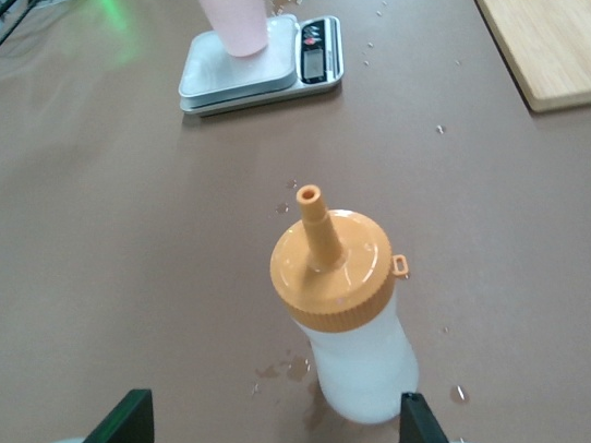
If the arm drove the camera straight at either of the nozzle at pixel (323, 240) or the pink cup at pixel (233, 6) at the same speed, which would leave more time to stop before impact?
the pink cup
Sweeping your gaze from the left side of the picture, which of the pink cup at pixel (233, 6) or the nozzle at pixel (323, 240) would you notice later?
the nozzle
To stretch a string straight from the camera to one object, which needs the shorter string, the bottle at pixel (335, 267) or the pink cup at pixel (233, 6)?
the bottle
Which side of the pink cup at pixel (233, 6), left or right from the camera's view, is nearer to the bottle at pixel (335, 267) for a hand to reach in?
right
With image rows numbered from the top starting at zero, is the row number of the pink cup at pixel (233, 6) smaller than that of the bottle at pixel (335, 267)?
yes
